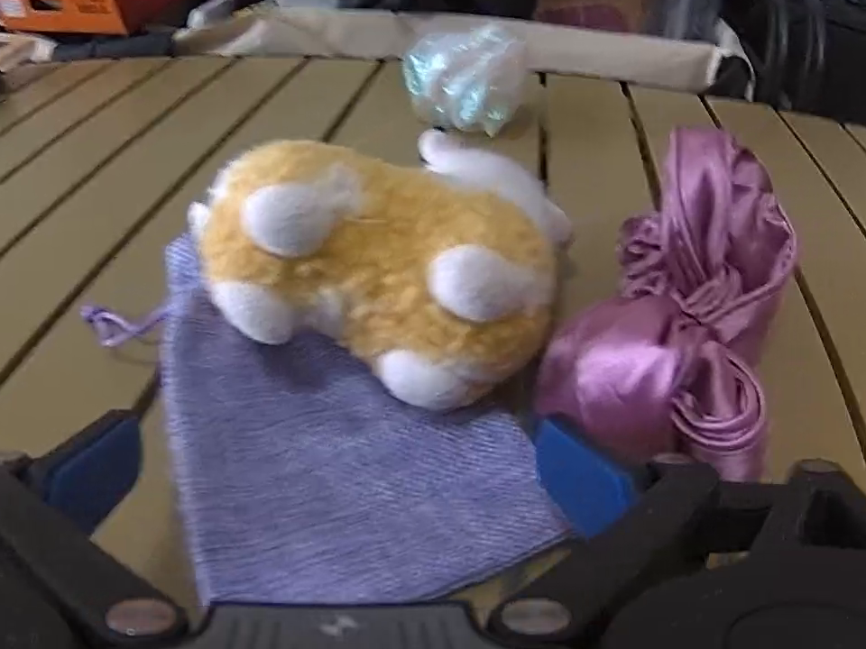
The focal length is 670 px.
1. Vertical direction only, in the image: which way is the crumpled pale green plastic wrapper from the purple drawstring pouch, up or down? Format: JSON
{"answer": "up"}
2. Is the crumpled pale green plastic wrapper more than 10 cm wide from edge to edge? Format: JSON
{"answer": false}
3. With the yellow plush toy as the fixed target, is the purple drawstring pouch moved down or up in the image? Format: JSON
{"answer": "up"}
